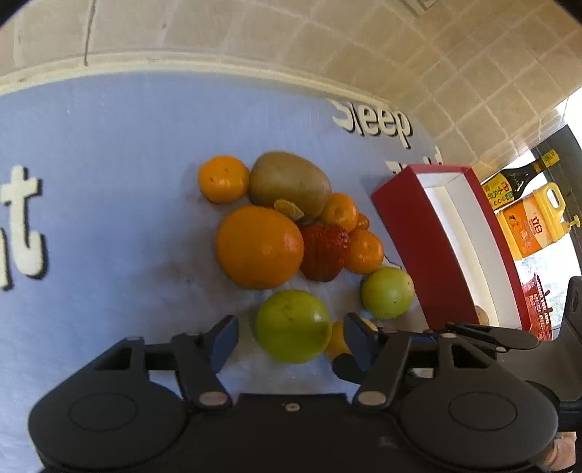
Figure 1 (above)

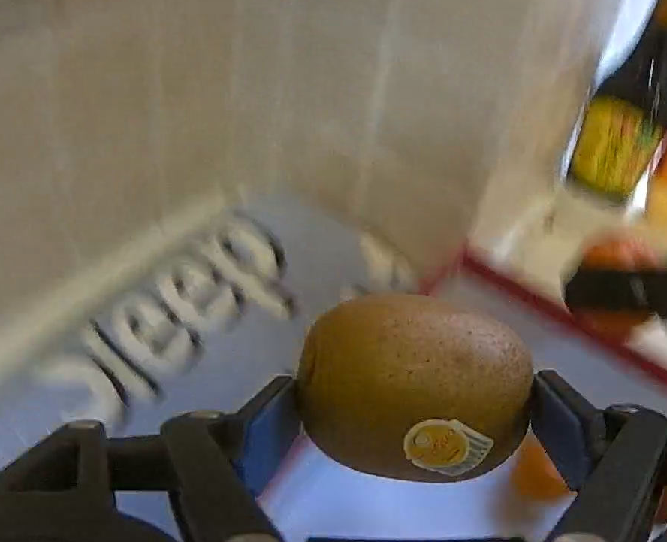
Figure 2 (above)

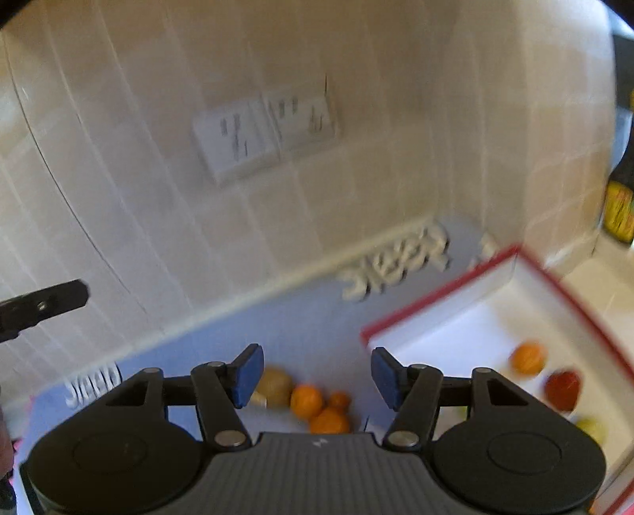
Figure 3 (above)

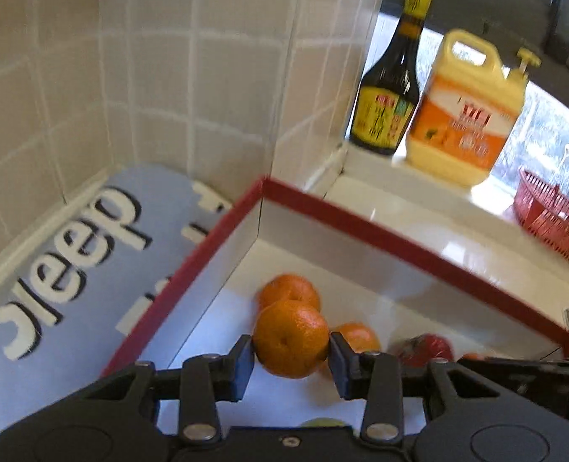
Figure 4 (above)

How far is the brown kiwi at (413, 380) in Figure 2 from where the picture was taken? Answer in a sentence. The estimated depth of the brown kiwi at (413, 380) in Figure 2 from the camera is 12.4 cm.
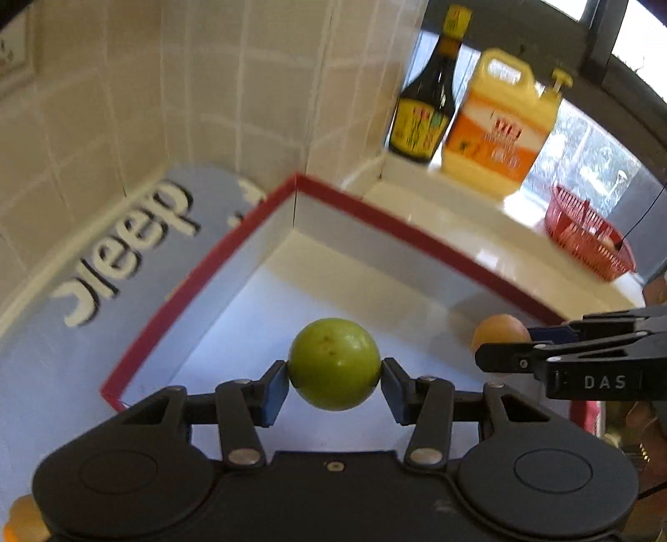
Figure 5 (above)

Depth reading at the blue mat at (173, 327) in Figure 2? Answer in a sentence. From where the picture was taken, the blue mat at (173, 327) in Figure 2 is about 33.7 cm away.
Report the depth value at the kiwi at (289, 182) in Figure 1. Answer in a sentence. From the lens, the kiwi at (289, 182) in Figure 1 is about 19.7 cm away.
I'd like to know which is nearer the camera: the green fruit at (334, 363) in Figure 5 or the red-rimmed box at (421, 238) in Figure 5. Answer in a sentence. Of the green fruit at (334, 363) in Figure 5 and the red-rimmed box at (421, 238) in Figure 5, the shallower in depth is the green fruit.
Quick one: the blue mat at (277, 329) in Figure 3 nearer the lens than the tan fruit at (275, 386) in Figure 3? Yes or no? No
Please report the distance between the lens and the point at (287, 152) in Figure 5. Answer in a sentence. Looking through the camera, the point at (287, 152) in Figure 5 is about 25.9 cm away.
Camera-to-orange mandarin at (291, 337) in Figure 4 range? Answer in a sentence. The orange mandarin at (291, 337) in Figure 4 sits 12.2 cm from the camera.
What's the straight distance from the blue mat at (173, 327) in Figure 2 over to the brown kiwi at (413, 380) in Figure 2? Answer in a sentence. The distance separating the blue mat at (173, 327) in Figure 2 and the brown kiwi at (413, 380) in Figure 2 is roughly 24.4 cm.
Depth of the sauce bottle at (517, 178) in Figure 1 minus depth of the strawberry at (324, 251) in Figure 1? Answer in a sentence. The depth gap between the strawberry at (324, 251) in Figure 1 and the farther sauce bottle at (517, 178) in Figure 1 is 28.1 cm.
